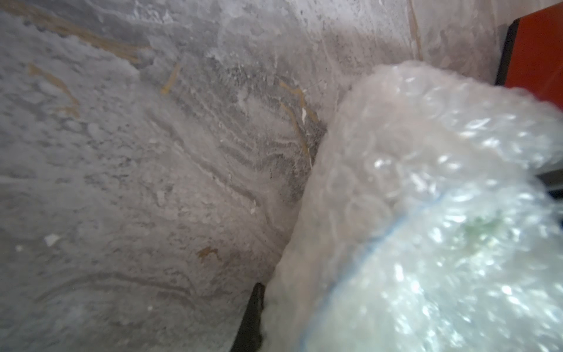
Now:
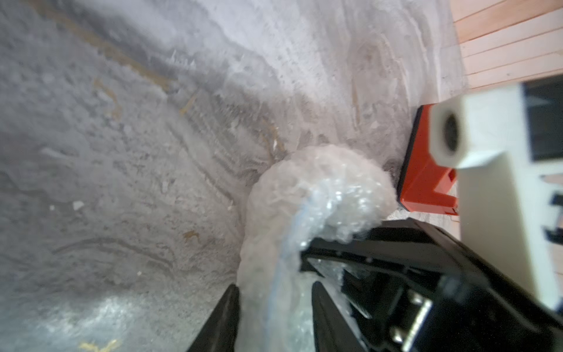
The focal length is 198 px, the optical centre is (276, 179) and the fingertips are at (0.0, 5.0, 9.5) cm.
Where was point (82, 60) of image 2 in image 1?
[5, 40]
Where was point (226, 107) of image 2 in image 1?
[227, 73]
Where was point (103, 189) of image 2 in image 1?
[80, 213]
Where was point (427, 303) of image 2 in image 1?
out of view
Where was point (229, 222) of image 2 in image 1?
[255, 228]
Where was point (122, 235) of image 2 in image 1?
[117, 267]
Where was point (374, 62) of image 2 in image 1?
out of view
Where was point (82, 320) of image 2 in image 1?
out of view
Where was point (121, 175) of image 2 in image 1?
[99, 193]
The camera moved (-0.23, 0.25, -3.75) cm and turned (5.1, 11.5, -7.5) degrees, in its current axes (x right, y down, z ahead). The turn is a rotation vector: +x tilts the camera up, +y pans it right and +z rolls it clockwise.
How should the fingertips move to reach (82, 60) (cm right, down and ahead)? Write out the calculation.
In image 1: (5, 40)
Lens distortion: small
Without the rotation = (5, 40) rotated by (-5.1, -11.5, 7.5) degrees = (-90, -25)
Parallax in x = -90 − 82 = -172 px
Pixels from centre = -90 − 276 = -366 px
Depth = (focal length × move right − pixels from centre × move ahead) / parallax = (198 × (-0.23) − (-366) × (-3.75)) / (-172) = (-45.54 − 1372.5) / (-172) = -1418.04 / (-172) = 8.2 cm
Right of the camera ≈ -8.0 cm
Down from the camera ≈ -4.7 cm
From the fingertips = (right, down, depth) − fingertips = (-8.0, -4.7, 8.2) − (0.0, 5.0, 9.5) = (-8.0, -9.7, -1.3) cm
Between the fingers? no
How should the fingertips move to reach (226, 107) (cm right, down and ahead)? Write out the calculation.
In image 1: (227, 73)
Lens distortion: small
Without the rotation = (227, 73) rotated by (-5.1, -11.5, 7.5) degrees = (199, 81)
Parallax in x = 199 − 226 = -27 px
Pixels from centre = 199 − 276 = -77 px
Depth = (focal length × move right − pixels from centre × move ahead) / parallax = (198 × (-0.23) − (-77) × (-3.75)) / (-27) = (-45.54 − 288.75) / (-27) = -334.29 / (-27) = 12.4 cm
Right of the camera ≈ -3.1 cm
Down from the camera ≈ -4.3 cm
From the fingertips = (right, down, depth) − fingertips = (-3.1, -4.3, 12.4) − (0.0, 5.0, 9.5) = (-3.1, -9.3, 2.9) cm
Between the fingers? no
